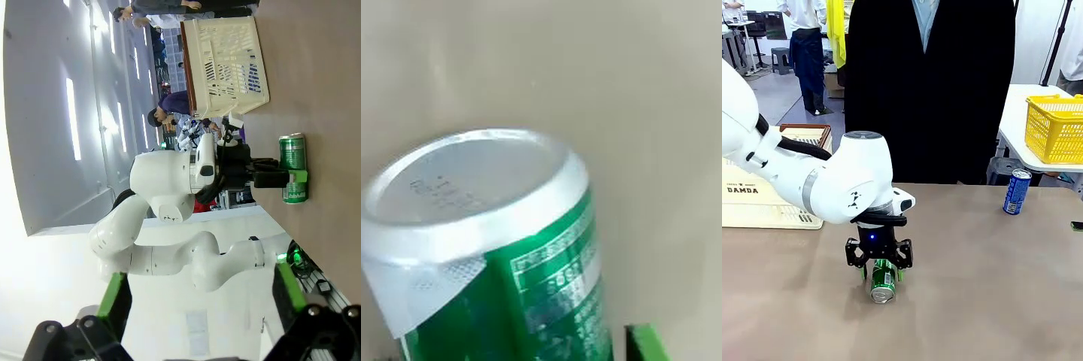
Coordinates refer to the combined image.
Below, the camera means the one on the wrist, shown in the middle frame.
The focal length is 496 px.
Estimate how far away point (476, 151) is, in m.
0.111
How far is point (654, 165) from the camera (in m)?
0.128
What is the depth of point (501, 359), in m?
0.102
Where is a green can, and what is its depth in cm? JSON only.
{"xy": [506, 348], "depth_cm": 10.1}
